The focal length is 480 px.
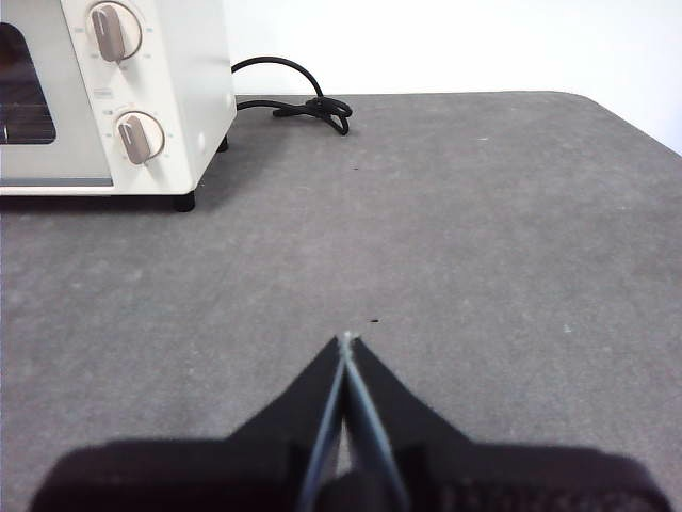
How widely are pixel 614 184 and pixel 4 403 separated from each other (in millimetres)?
530

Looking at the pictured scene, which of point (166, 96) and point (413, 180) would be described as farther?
point (413, 180)

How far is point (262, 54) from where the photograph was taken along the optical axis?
72.5cm

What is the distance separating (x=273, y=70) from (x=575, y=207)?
0.499m

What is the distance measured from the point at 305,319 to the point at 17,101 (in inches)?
10.71

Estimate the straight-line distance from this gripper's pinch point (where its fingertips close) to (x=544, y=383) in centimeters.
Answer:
18.4

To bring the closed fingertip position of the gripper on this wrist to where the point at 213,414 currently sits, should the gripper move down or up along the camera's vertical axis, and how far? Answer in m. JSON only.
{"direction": "down", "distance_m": 0.058}

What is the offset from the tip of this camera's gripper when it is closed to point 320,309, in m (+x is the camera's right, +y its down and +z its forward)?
(-0.020, 0.012, 0.191)

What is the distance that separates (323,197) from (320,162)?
0.288 ft

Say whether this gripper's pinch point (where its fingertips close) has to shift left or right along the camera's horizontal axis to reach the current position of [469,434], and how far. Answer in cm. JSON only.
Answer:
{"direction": "right", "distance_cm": 6.1}

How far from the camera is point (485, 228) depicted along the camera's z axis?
16.30 inches

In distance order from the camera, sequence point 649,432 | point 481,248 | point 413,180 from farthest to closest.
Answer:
point 413,180, point 481,248, point 649,432

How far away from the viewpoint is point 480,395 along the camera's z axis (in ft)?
0.873

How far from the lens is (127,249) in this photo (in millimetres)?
382

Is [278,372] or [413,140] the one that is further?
[413,140]

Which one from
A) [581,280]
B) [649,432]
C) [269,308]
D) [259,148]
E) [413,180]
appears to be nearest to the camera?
[649,432]

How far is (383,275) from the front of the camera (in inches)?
14.04

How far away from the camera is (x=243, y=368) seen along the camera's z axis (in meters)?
0.280

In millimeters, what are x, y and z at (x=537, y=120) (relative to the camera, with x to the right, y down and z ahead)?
(254, -182, 653)

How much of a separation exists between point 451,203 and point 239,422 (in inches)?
11.40

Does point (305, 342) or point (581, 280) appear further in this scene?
point (581, 280)

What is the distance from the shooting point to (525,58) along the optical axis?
2.399ft

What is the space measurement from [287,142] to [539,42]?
0.422 m

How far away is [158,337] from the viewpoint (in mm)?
300

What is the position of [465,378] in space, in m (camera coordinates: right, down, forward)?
(0.066, 0.071, 0.276)

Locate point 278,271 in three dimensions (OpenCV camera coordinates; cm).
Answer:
(-5.3, 1.3, 36.0)

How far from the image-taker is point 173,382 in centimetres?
27.1
